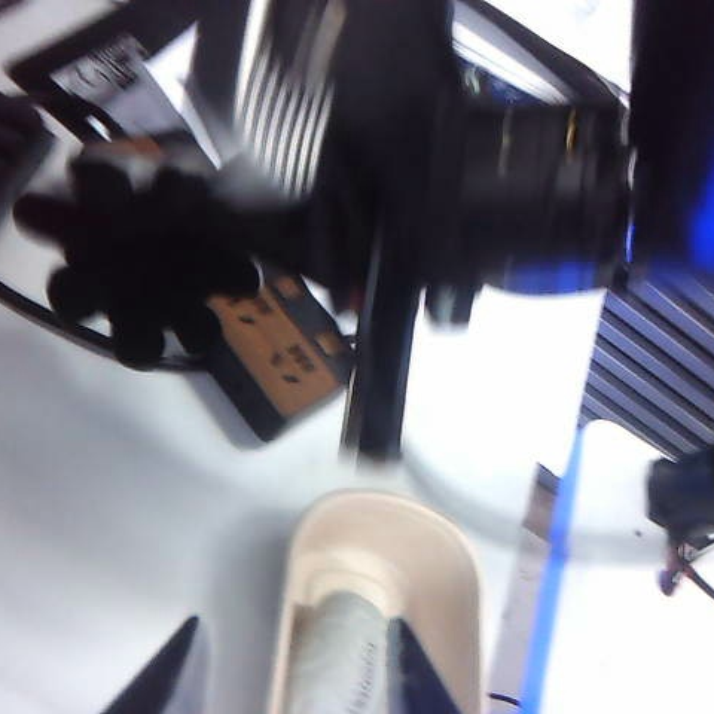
**Can you see if the tray located at [386, 573] is left of the fingertips?**
No.

**In gripper-forward terms, how far away is the tray located at [386, 573] from the tips, in centimetres? Digits only.**
21.6

